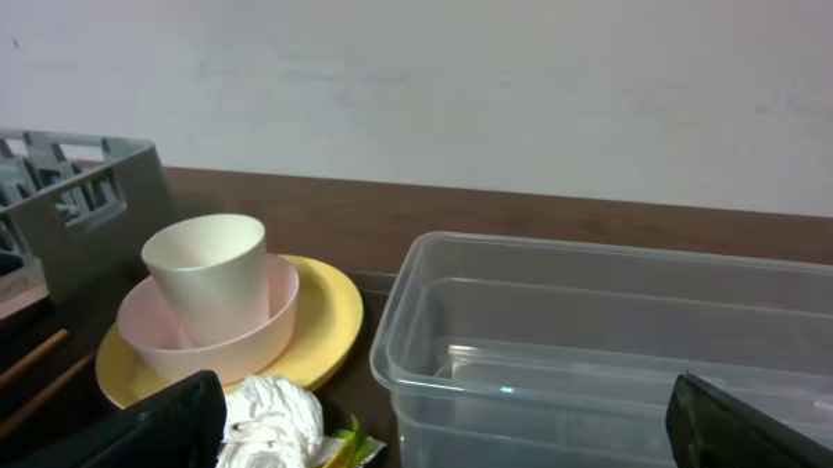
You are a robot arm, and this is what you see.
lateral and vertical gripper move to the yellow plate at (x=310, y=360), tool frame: left 4 in and down 5 in
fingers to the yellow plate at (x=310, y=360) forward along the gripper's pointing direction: 7 in
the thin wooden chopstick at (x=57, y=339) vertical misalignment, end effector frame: down 5 in
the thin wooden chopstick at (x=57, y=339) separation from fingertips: 15 in
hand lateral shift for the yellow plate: left 4 in
